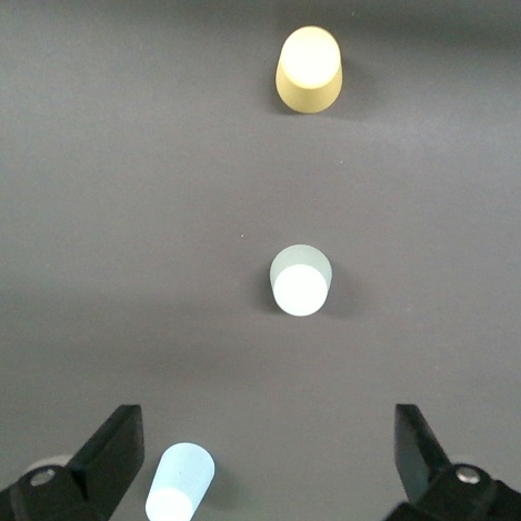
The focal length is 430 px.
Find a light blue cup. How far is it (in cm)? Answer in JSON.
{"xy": [182, 487], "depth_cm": 51.5}
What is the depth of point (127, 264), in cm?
54.2
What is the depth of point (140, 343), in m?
0.561
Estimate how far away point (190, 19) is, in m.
0.486
